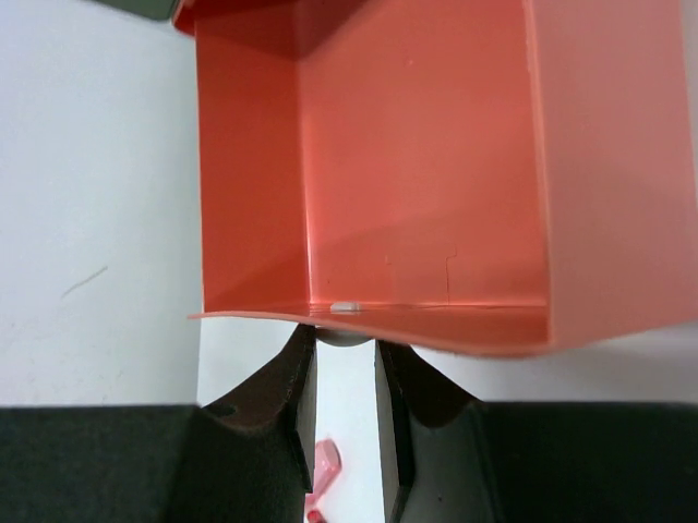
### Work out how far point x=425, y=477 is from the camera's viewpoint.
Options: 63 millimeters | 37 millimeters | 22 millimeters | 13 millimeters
63 millimeters

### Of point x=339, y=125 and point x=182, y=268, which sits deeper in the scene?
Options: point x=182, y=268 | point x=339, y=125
point x=182, y=268

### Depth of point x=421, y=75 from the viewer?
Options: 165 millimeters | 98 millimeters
165 millimeters

